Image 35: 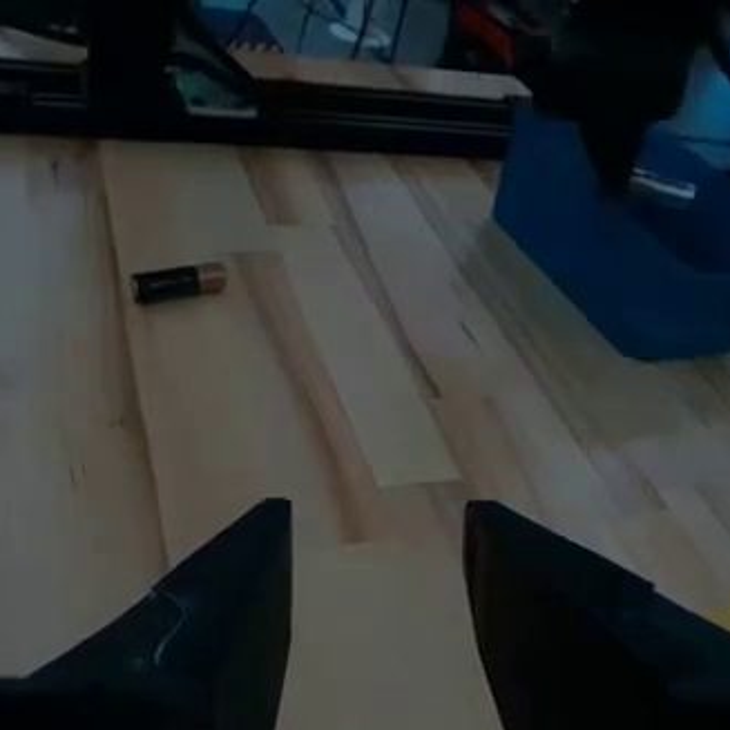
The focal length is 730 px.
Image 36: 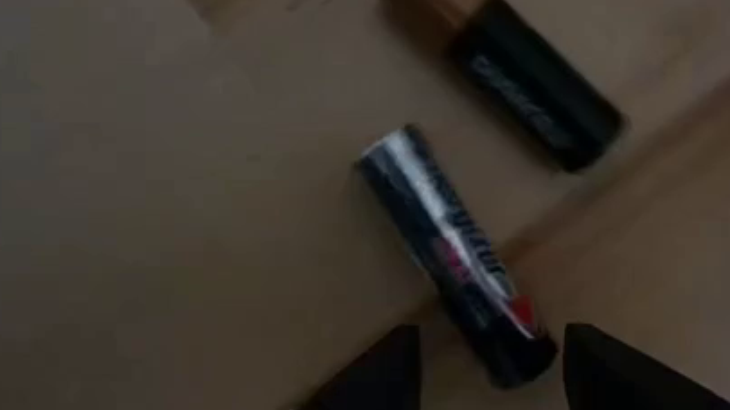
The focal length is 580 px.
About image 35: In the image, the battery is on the left.
